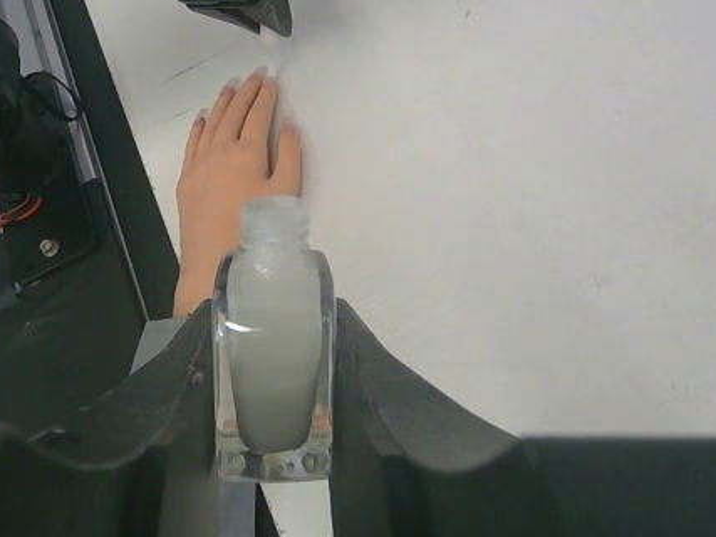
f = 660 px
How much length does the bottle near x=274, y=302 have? 5.0 cm
